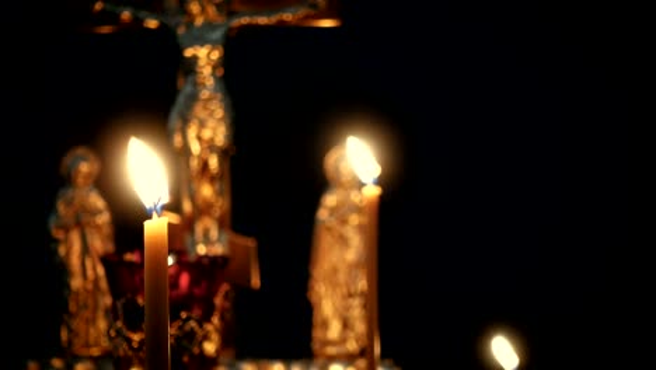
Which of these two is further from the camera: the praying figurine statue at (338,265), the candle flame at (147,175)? praying figurine statue
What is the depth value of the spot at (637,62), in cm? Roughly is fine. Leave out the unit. 92
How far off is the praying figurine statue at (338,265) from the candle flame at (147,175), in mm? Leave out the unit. 311
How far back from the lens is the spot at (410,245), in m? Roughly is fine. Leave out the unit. 0.95
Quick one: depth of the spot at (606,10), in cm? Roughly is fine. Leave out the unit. 93
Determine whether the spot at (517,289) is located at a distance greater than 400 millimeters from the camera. yes
